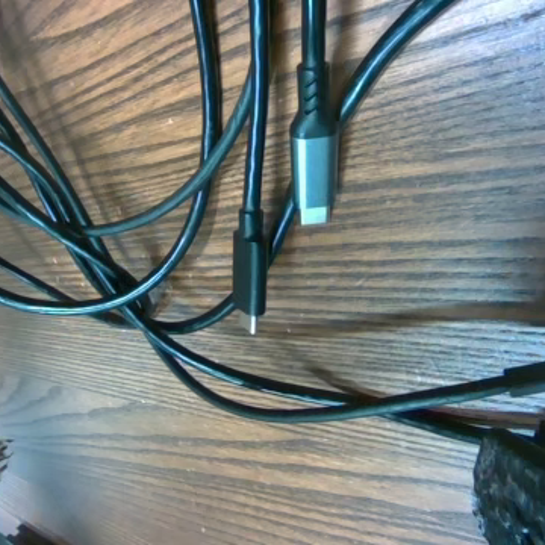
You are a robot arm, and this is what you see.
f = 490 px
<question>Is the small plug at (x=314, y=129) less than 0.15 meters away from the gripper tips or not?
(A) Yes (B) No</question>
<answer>(A)</answer>
